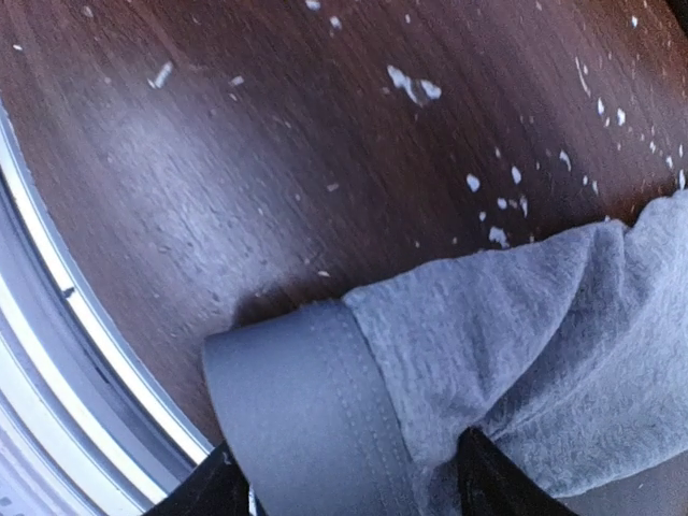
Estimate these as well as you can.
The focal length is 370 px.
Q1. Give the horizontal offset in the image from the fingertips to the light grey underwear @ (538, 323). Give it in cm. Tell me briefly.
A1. Probably 4.3 cm right.

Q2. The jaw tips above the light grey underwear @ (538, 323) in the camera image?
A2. No.

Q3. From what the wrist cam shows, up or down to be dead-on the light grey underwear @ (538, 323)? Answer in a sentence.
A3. I'd say up.

